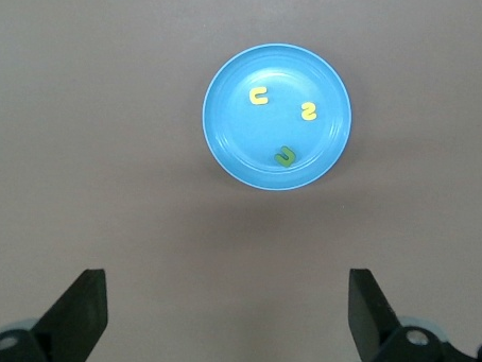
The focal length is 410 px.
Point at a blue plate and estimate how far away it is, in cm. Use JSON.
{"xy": [276, 111], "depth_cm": 56.6}
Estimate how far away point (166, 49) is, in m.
0.566
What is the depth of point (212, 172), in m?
0.587
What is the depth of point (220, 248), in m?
0.603
